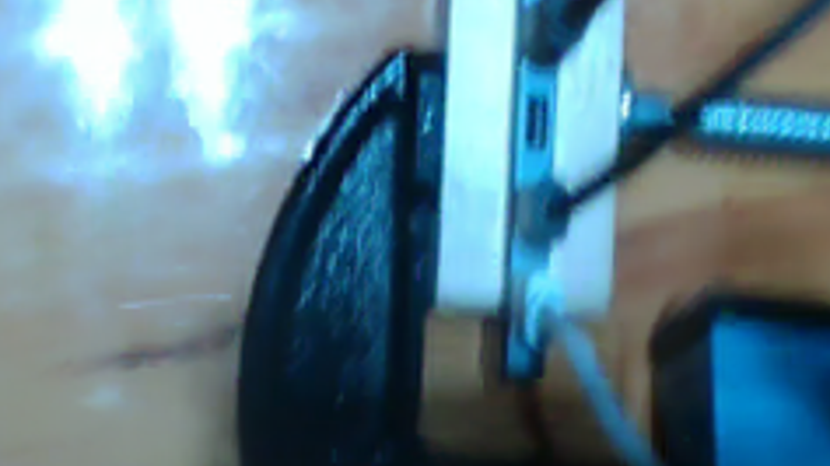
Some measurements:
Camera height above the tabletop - 377 millimetres
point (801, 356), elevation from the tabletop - 44 millimetres
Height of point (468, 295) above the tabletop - 23 millimetres
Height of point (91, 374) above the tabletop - 0 millimetres
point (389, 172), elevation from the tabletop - 16 millimetres
